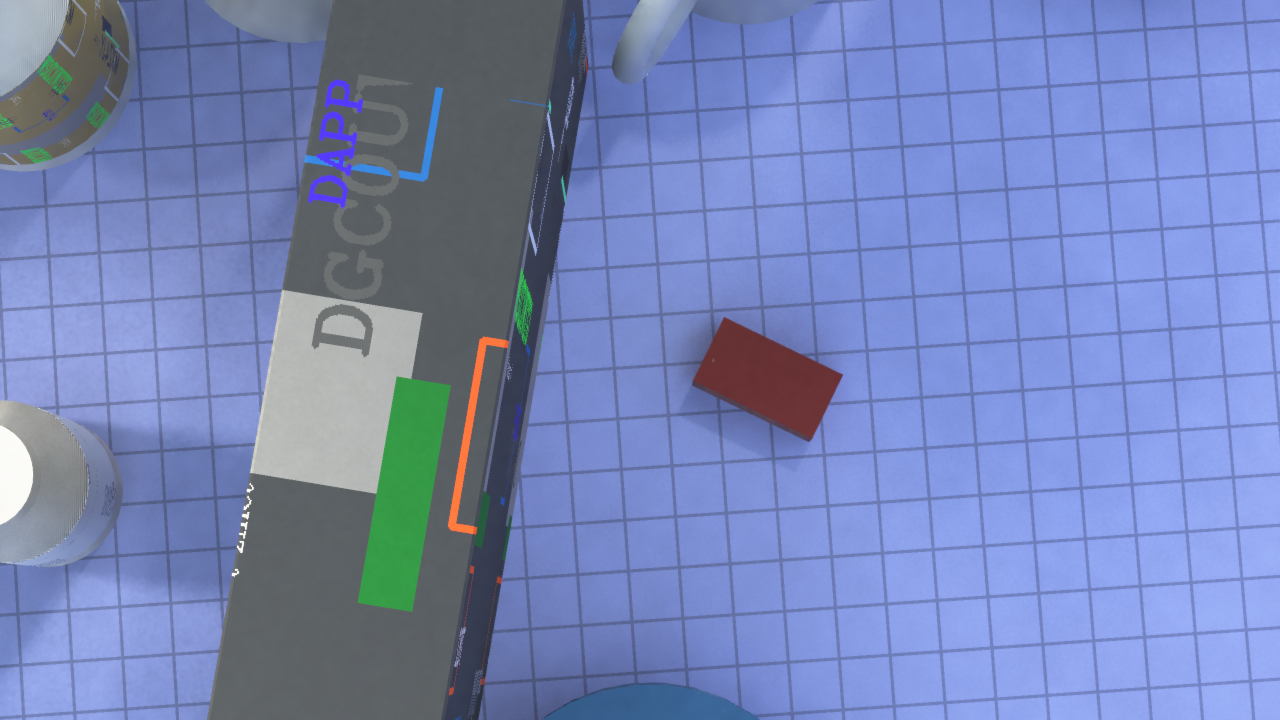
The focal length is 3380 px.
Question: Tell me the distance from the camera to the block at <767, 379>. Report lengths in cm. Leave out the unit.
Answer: 102.7

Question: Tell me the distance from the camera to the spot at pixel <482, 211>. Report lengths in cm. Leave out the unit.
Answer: 85.2

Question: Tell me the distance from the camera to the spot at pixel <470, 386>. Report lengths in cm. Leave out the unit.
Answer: 84.8

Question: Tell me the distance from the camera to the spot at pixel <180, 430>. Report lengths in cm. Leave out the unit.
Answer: 104.5

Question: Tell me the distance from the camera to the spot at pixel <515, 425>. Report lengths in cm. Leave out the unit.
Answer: 96.2

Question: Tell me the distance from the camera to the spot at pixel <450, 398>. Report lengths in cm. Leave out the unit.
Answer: 84.8

